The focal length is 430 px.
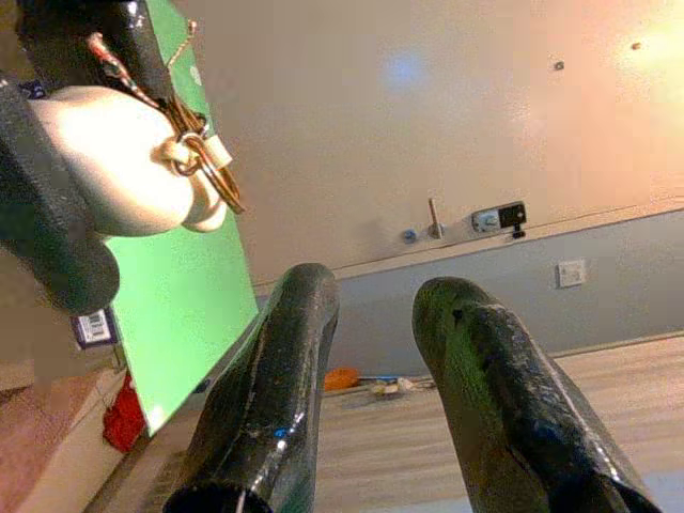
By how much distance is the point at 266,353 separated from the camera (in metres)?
0.065

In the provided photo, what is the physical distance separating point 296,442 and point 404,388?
1055 mm

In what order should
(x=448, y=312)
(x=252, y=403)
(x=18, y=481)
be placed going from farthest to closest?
1. (x=18, y=481)
2. (x=448, y=312)
3. (x=252, y=403)

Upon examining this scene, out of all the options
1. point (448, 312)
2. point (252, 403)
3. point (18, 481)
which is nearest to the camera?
point (252, 403)

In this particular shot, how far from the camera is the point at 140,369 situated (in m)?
0.503

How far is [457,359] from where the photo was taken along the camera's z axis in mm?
77

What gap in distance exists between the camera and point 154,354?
536 millimetres

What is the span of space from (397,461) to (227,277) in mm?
515

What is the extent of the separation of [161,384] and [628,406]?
0.891m

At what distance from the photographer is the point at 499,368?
6.5 centimetres

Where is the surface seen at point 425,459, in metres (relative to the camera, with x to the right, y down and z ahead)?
(0.177, 0.424, 0.881)

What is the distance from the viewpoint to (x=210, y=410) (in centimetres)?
6.2

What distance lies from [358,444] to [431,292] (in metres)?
0.946

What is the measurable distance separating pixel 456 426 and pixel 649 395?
1.047 meters

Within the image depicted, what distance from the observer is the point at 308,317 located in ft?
0.245

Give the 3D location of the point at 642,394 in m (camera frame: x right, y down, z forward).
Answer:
(0.630, 0.295, 0.890)

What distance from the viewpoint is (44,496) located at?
0.903 metres

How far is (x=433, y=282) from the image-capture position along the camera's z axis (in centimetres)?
10.1

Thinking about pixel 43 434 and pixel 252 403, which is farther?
pixel 43 434

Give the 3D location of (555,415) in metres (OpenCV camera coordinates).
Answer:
(0.029, 0.022, 0.058)

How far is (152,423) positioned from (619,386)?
0.928m
